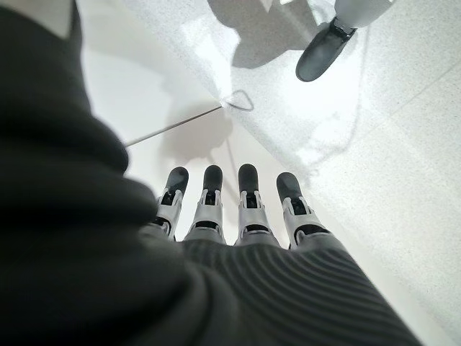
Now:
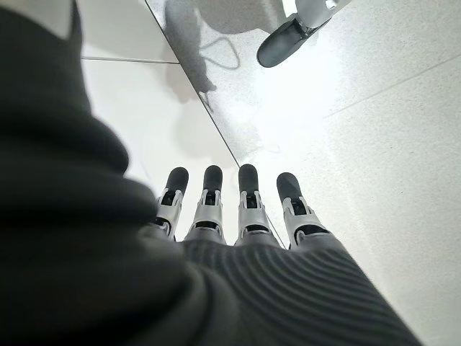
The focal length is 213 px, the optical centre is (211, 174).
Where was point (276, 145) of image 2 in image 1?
[344, 157]
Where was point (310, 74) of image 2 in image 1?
[362, 73]
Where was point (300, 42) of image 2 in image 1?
[342, 46]
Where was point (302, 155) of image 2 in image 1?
[379, 160]
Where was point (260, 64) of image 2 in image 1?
[300, 80]
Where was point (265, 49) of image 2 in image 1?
[304, 63]
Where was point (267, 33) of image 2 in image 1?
[300, 50]
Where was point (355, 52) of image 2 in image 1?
[407, 36]
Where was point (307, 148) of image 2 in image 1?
[382, 151]
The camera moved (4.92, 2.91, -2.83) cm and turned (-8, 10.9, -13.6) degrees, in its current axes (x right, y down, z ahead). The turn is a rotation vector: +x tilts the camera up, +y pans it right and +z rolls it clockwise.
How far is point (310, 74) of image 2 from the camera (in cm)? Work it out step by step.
Same point in image 1: (362, 73)
Lens distortion: small
Corrected for the turn = (362, 73) rotated by (8, -10.9, 13.6) degrees = (336, 82)
Shift in x = 336 − 310 = 26 px
Pixels from centre = 336 − 211 = 125 px
Depth = (focal length × move right − pixels from centre × move ahead) ÷ shift = (213 × 4.92 − 125 × (-2.83)) ÷ 26 = (1047.96 − (-353.75)) ÷ 26 = 1401.71 ÷ 26 = 53.9 cm
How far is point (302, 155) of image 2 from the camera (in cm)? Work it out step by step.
Same point in image 1: (379, 160)
Lens distortion: small
Corrected for the turn = (379, 160) rotated by (8, -10.9, 13.6) degrees = (324, 165)
Shift in x = 324 − 302 = 22 px
Pixels from centre = 324 − 211 = 113 px
Depth = (focal length × move right − pixels from centre × move ahead) ÷ shift = (213 × 4.92 − 113 × (-2.83)) ÷ 22 = (1047.96 − (-319.79)) ÷ 22 = 1367.75 ÷ 22 = 62.2 cm
